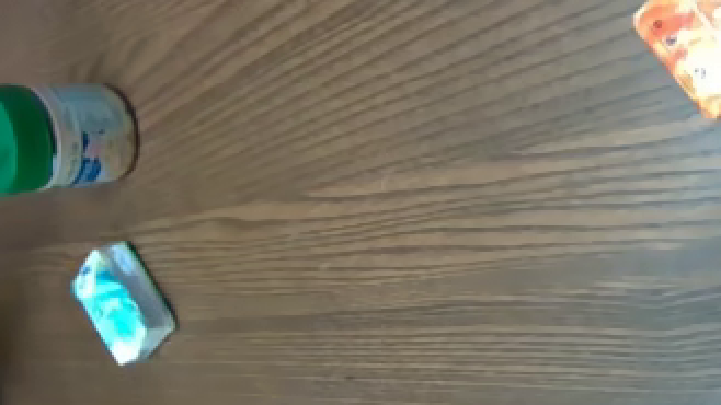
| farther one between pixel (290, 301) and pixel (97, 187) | Pixel (97, 187). |
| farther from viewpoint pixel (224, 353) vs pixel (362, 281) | Pixel (224, 353). |
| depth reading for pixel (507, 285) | 35 cm. |
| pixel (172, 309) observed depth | 52 cm. |
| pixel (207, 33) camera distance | 45 cm. |
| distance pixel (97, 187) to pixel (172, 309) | 11 cm. |
